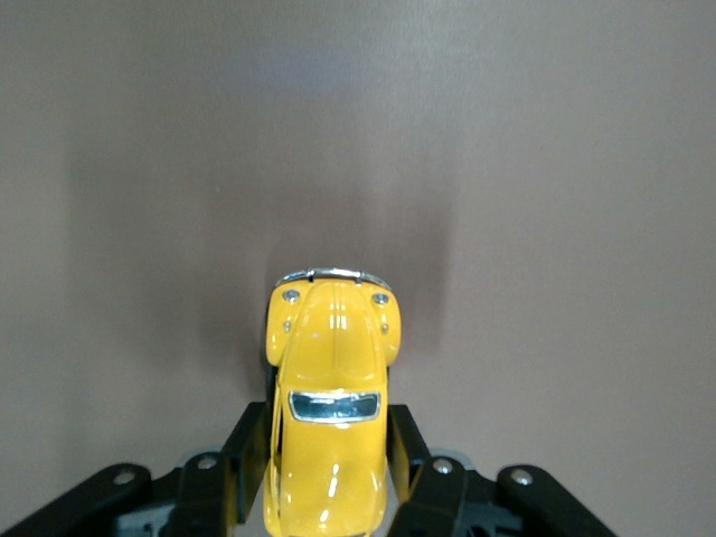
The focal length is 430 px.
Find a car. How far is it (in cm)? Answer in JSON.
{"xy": [331, 403], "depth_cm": 13.7}
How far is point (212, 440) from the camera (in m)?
0.157
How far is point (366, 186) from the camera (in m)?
0.151
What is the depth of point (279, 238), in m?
0.150
